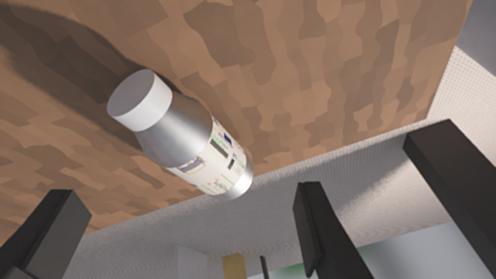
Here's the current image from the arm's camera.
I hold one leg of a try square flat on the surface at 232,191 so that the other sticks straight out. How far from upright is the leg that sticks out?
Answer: 13°
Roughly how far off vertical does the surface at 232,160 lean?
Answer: 32°
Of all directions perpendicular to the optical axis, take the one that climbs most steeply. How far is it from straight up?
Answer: 38°
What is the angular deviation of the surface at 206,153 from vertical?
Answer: 54°
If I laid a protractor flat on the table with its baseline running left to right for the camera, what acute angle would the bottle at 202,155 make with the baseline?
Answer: 65°
